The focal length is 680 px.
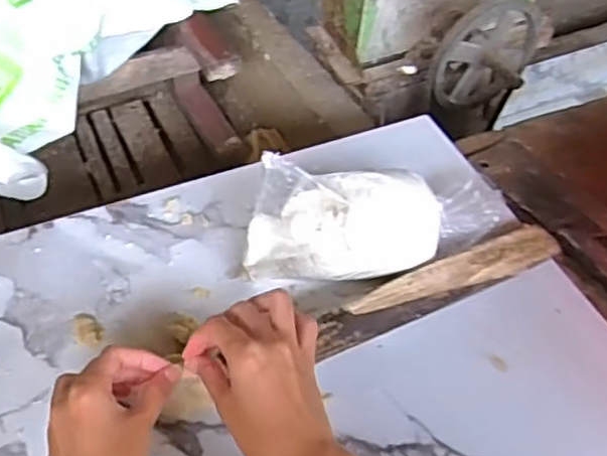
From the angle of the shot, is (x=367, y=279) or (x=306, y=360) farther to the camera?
(x=367, y=279)

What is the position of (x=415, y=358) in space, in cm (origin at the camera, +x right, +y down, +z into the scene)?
(8.7, 10.2, 56.4)

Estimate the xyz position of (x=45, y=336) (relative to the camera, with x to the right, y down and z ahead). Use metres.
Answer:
(-0.208, 0.086, 0.549)

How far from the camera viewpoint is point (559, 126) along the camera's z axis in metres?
0.768

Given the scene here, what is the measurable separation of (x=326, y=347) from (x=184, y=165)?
0.737 meters

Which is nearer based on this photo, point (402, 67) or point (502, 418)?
point (502, 418)

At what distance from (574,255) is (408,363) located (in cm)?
19.0

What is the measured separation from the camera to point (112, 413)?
1.385ft

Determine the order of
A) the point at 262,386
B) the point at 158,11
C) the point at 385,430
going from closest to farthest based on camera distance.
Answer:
the point at 262,386 → the point at 385,430 → the point at 158,11

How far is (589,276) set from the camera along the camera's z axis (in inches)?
24.34

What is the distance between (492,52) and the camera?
104.0cm

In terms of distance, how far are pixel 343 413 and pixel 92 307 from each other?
0.722ft

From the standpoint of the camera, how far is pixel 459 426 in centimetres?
54.5

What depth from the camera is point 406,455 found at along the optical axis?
1.680 feet

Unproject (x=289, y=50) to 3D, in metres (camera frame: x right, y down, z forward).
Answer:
(-0.025, -0.305, 1.146)

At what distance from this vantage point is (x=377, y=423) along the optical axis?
0.530 metres

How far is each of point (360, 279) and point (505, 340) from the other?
0.407 ft

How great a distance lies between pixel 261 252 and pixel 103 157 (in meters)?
0.720

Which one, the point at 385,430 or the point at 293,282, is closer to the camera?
the point at 385,430

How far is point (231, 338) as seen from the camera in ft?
1.444

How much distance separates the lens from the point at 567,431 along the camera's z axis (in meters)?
0.540

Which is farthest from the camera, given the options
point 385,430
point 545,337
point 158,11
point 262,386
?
point 158,11

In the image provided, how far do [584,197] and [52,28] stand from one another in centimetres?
72.4
